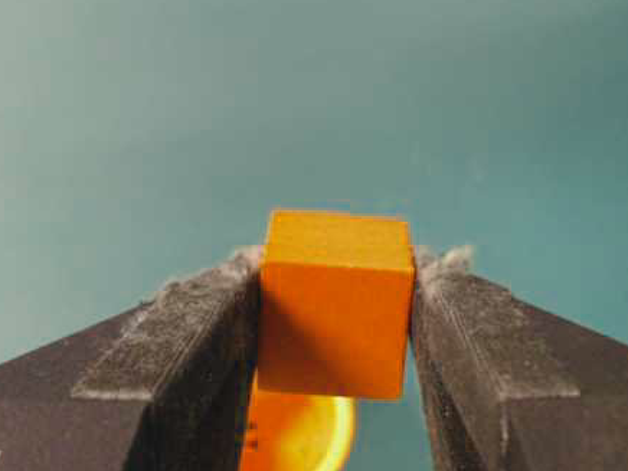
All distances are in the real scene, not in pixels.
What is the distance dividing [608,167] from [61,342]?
0.32m

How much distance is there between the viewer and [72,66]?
393 millimetres

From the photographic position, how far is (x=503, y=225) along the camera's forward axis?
0.38m

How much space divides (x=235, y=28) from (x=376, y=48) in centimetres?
6.1

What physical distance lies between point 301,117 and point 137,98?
6.8 cm

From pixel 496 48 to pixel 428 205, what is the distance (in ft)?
0.27

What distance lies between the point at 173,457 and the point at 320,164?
11.15 inches

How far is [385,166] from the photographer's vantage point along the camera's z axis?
0.39 meters

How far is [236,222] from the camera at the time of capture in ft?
1.23

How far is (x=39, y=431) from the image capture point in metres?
0.09

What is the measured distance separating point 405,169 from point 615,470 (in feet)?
1.02

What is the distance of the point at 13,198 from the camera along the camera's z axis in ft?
1.22

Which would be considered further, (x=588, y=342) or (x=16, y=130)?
(x=16, y=130)

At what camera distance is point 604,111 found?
0.40 meters

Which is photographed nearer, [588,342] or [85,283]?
[588,342]

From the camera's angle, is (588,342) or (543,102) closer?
(588,342)

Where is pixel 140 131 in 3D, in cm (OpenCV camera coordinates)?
(-7.1, -4.2, 38.4)

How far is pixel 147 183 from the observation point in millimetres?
377

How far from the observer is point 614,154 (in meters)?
0.39

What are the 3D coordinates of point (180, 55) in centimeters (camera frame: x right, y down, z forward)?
(-5.6, -7.6, 39.7)

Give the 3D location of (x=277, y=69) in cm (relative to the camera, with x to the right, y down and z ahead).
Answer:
(-1.6, -7.0, 39.8)
